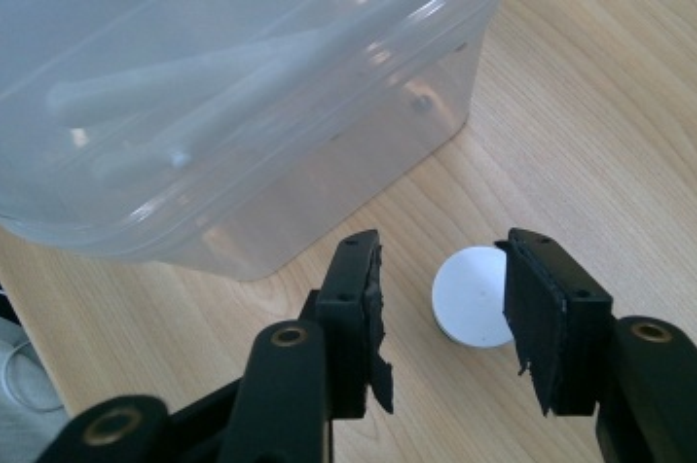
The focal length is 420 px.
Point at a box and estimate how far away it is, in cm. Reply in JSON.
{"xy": [220, 125], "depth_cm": 11.7}
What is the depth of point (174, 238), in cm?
13.3
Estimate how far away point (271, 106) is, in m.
0.12
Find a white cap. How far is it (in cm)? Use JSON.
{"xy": [468, 296], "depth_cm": 16.5}
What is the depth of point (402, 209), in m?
0.23
